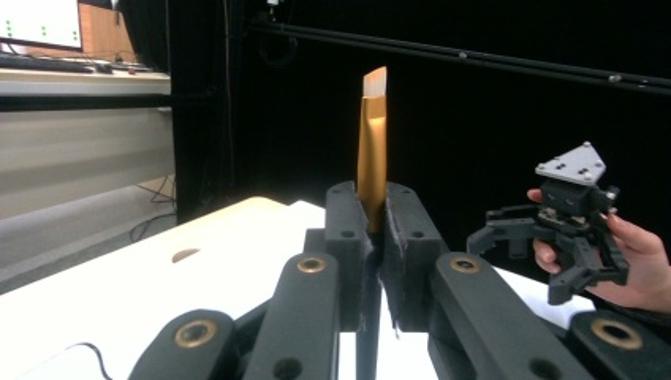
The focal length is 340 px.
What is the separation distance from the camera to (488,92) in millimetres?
1087

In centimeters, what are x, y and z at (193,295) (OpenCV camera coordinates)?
(-15.8, 11.7, 37.9)

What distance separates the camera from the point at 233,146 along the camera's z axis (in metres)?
1.507

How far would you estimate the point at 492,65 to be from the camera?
1.041 metres

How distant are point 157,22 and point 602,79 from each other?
6.549 ft

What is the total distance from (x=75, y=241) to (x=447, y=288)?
6.277ft

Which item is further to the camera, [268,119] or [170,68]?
[268,119]

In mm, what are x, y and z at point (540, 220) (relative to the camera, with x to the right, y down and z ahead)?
(219, 33, 367)

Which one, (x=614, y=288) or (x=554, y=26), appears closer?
(x=614, y=288)

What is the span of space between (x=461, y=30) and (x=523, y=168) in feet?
1.579

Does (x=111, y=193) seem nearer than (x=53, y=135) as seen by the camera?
No

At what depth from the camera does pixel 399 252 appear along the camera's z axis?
0.080m

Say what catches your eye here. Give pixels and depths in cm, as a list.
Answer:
- makeup brush (372, 149): 9.6 cm

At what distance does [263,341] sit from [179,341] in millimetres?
14

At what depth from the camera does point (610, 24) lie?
0.921 metres

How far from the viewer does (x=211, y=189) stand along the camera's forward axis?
5.077 feet

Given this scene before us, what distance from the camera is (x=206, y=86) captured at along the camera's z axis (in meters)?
1.350

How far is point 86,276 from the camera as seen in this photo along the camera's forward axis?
402mm
